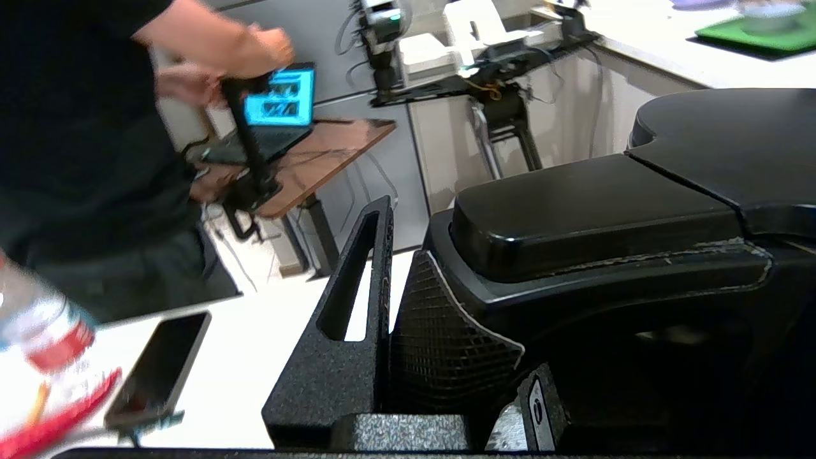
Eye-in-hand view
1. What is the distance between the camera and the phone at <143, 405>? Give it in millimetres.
Approximately 469 millimetres.
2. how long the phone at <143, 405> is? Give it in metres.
I'd guess 0.166 metres.
